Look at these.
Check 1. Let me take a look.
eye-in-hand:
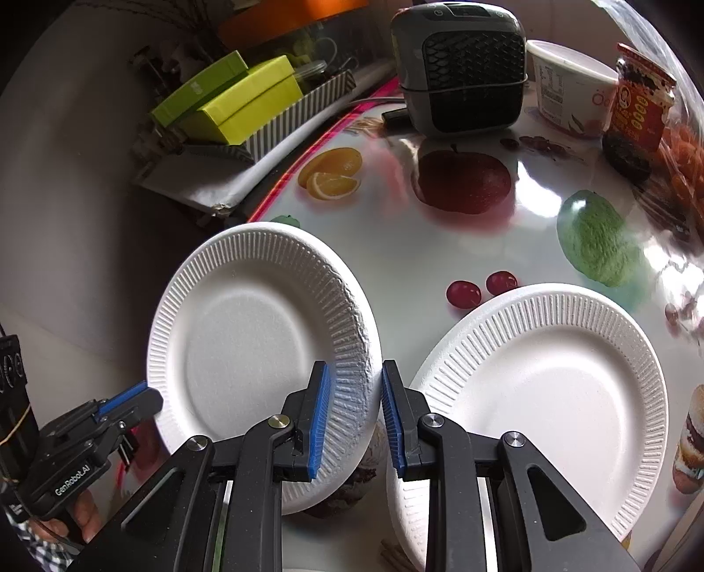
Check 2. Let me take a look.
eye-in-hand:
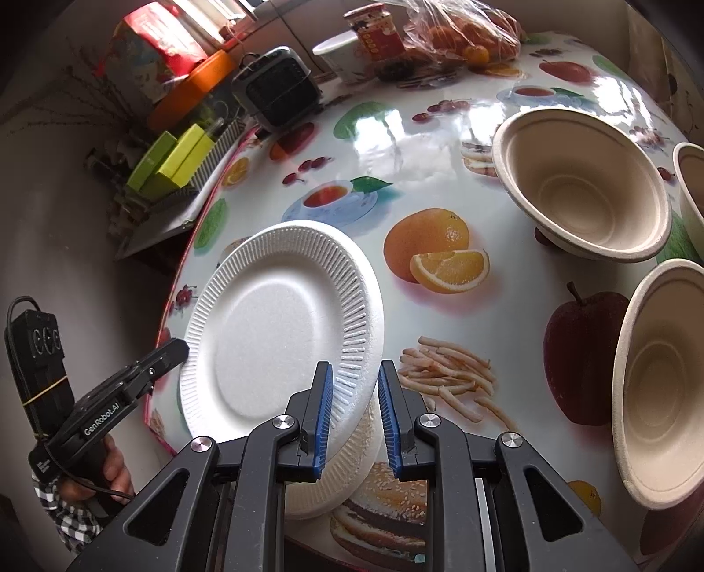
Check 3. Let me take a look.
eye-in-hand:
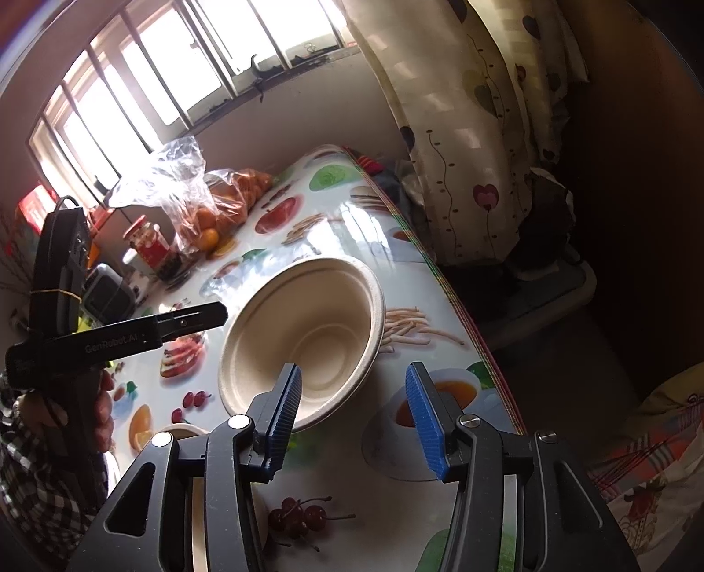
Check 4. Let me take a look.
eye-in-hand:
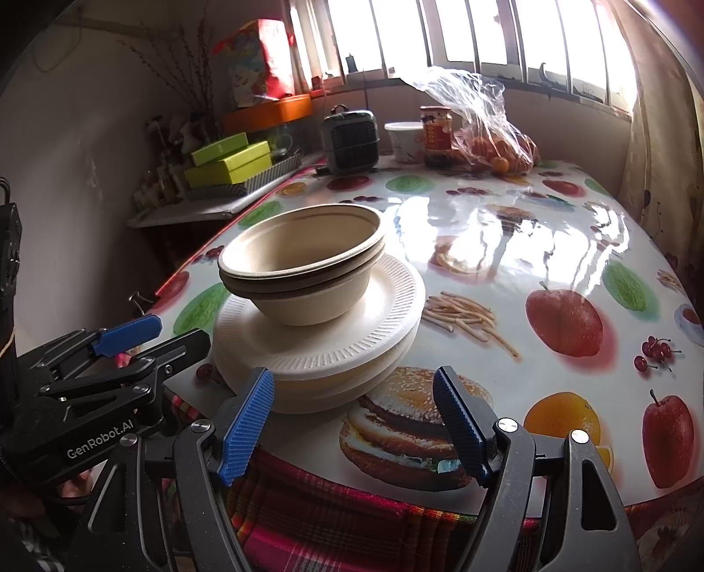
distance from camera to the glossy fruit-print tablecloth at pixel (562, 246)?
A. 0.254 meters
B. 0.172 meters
A
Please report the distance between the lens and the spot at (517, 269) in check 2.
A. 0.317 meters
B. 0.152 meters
B
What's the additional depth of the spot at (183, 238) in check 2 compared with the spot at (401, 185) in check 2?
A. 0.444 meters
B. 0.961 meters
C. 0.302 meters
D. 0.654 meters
D
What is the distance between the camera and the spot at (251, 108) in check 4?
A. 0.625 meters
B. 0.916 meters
A
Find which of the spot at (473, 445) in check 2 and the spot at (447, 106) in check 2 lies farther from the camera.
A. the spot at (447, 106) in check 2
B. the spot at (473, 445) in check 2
A
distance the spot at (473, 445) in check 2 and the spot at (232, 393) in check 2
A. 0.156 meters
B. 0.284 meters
A
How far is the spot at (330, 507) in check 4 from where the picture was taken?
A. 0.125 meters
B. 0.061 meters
A
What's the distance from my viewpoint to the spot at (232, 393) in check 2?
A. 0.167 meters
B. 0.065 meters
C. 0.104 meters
A
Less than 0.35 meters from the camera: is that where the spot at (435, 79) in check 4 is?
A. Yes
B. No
B
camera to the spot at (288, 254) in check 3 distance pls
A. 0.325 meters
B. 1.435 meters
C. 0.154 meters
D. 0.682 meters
A
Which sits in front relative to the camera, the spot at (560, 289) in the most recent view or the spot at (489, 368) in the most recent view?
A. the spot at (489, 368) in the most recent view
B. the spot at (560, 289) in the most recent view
A
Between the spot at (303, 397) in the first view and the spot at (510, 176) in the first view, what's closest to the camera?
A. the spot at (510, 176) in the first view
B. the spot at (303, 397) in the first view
B
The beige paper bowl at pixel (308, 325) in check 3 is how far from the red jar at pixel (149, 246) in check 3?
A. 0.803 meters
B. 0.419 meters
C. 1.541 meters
B
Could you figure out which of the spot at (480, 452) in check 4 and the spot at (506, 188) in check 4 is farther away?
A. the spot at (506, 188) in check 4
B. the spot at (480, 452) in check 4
A
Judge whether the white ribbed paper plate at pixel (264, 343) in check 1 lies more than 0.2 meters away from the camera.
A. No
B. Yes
A
